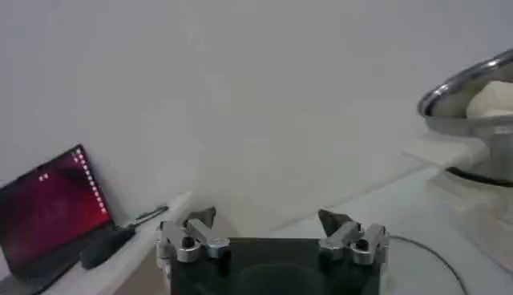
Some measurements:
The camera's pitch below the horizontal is 10 degrees.
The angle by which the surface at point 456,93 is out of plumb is 11 degrees.
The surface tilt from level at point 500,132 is 87 degrees.
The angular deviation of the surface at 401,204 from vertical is 90 degrees.
